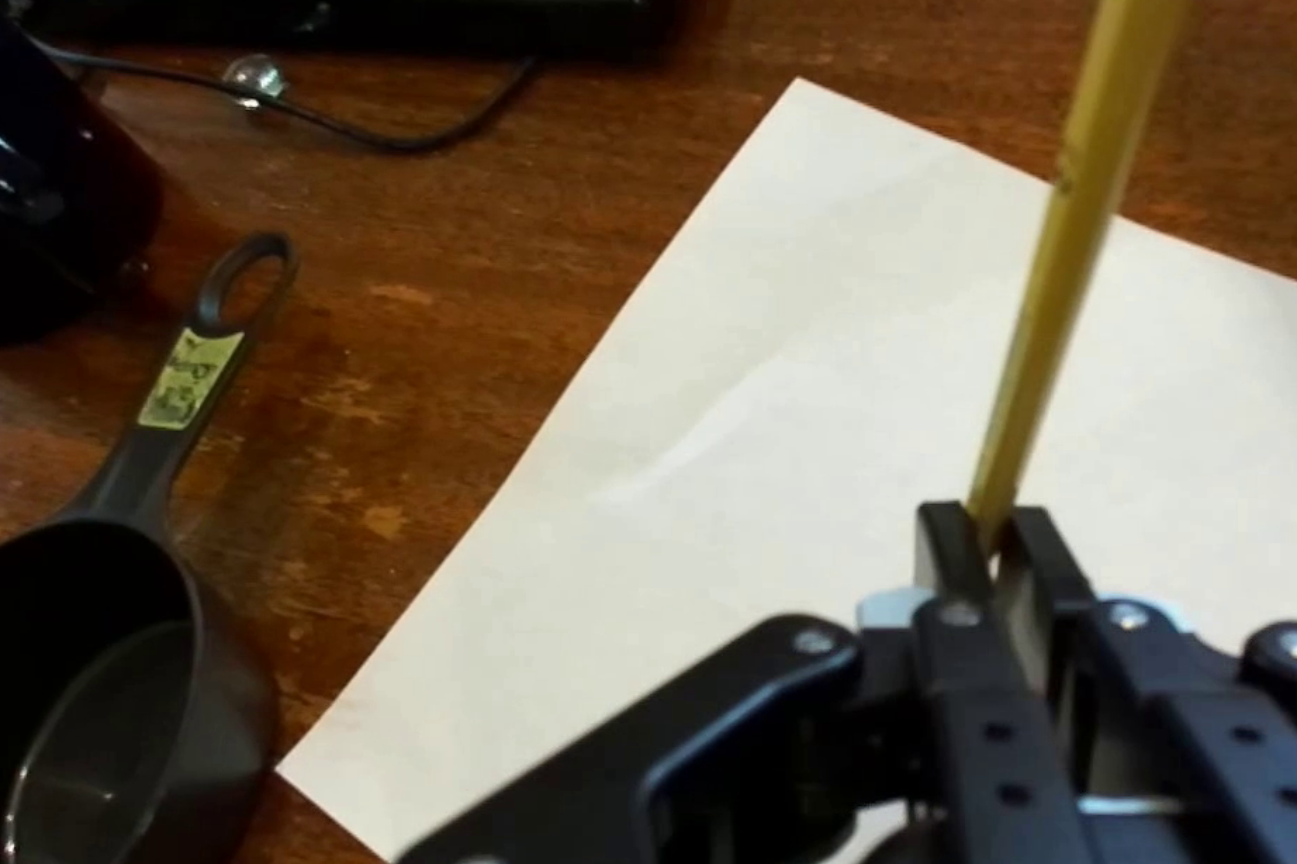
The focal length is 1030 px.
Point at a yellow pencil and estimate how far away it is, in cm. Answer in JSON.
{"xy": [1144, 2], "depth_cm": 9.0}
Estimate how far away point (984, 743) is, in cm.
9.5
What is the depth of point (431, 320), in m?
0.283
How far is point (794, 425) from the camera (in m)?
0.251
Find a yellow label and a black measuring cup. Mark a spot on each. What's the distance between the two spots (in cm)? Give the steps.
Yellow label: pixel (200, 353), depth ≈ 24.1 cm
Black measuring cup: pixel (82, 708), depth ≈ 24.2 cm
Difference across the image ≈ 8.8 cm
Depth difference = 24.2 - 24.1 = 0.1 cm
Total distance = sqrt(difference across the image^2 + depth difference^2) = sqrt(8.8^2 + 0.1^2) = 8.8 cm
